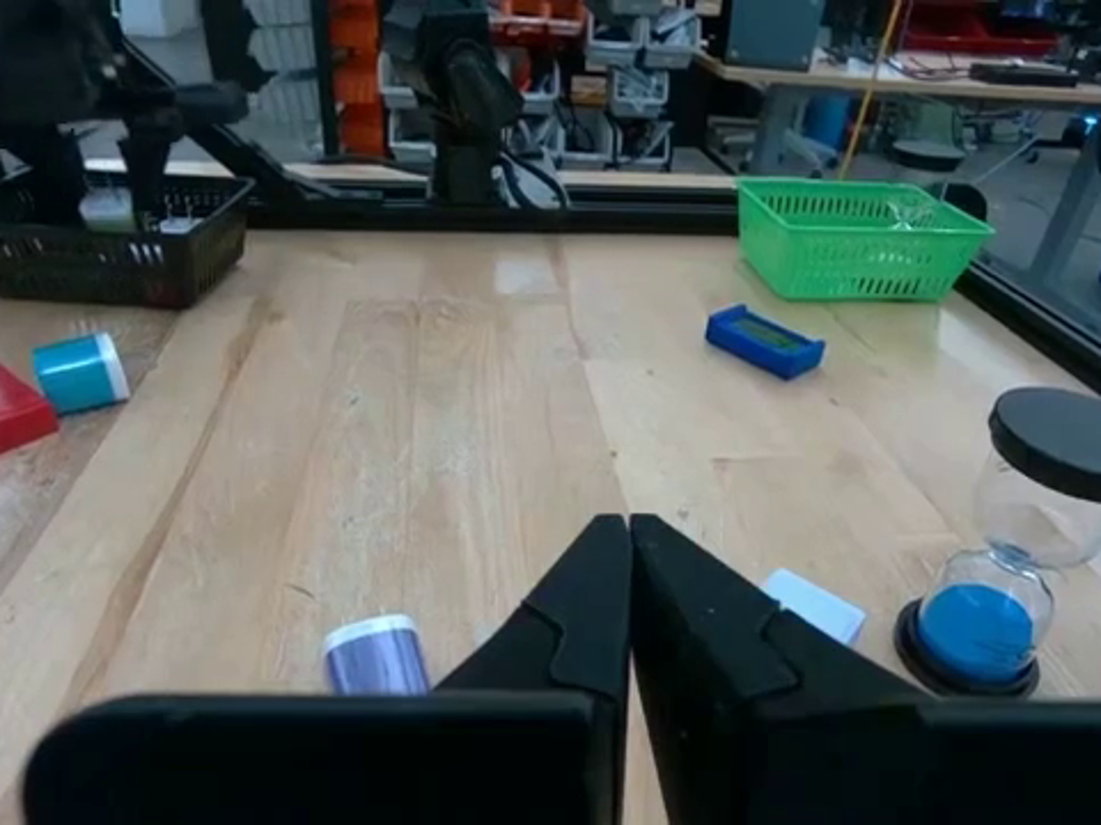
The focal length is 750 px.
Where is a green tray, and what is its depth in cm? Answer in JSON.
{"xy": [847, 241], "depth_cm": 49.4}
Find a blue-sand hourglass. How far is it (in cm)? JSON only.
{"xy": [1081, 459], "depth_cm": 20.0}
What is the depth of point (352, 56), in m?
2.340
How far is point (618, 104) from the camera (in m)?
2.048
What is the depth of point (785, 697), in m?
0.057
